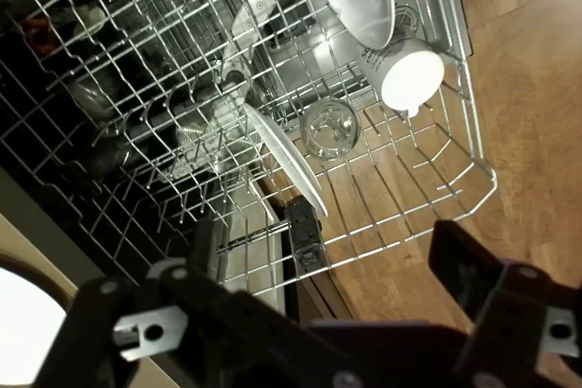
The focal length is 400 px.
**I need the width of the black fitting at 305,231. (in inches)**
2.1 inches

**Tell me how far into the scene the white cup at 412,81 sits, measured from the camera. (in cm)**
49.9 centimetres

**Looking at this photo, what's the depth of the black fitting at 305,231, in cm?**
64.7 centimetres

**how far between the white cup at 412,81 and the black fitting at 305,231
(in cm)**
27.5 centimetres

